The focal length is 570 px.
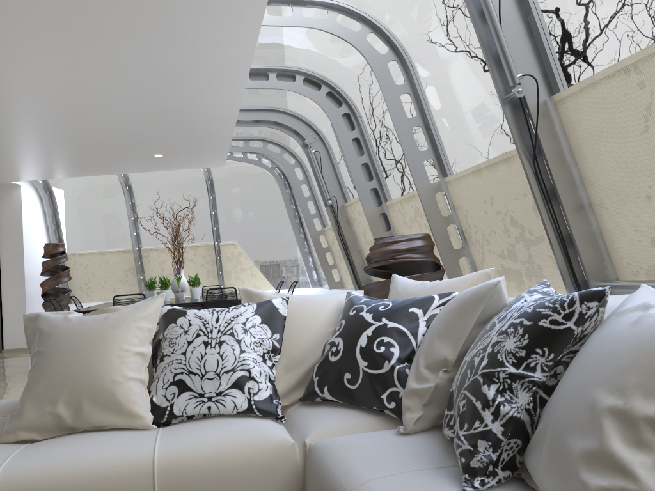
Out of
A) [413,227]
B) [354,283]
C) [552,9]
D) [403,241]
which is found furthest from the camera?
[354,283]

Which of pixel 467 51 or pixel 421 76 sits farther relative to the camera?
pixel 421 76

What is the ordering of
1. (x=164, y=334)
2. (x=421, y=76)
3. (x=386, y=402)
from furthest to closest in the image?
(x=421, y=76) → (x=164, y=334) → (x=386, y=402)

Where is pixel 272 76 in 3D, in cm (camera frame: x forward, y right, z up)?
(614, -60, 183)

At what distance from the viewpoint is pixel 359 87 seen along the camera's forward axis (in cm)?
588

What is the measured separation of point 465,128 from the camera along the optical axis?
4.34 metres

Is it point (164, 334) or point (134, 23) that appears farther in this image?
point (134, 23)

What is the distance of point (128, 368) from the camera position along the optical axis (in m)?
2.12

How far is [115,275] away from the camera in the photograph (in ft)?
36.6

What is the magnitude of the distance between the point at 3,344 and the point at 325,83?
7.50 meters

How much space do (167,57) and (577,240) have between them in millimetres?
3539

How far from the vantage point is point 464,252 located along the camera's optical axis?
486 cm

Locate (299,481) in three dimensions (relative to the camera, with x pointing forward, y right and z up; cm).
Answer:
(185, -9, -77)

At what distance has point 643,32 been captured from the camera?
2.63 m

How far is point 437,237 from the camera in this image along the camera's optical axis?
481 cm

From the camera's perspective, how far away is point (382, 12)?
459 cm

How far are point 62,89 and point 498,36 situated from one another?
4108 millimetres

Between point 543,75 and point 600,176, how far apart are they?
67 centimetres

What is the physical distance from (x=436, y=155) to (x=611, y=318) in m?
3.76

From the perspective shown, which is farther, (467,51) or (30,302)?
(30,302)

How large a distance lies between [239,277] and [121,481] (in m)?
9.53

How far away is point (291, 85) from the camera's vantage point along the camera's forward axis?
20.3 feet

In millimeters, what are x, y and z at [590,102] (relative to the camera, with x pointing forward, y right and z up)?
(2987, 1383, 753)
